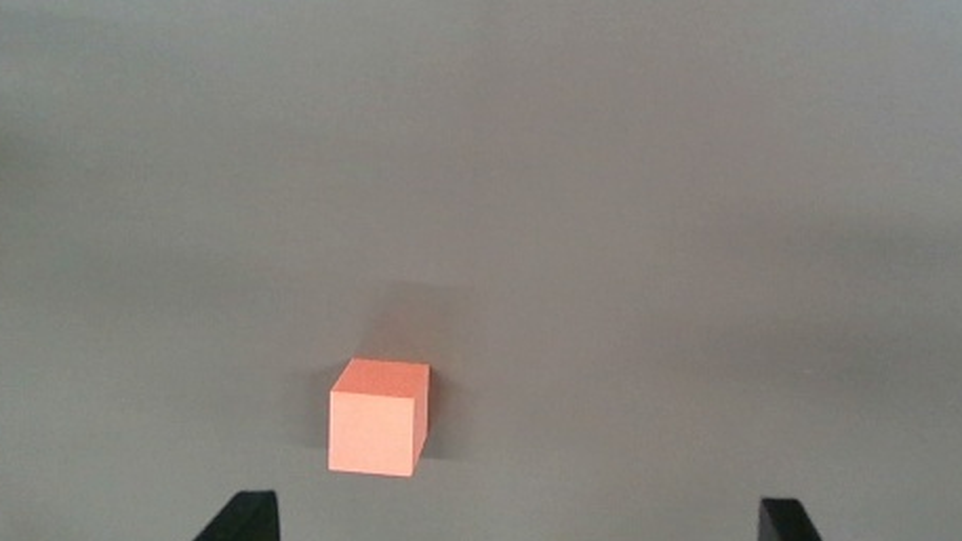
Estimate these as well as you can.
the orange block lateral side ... left
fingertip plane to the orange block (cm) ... 39.8
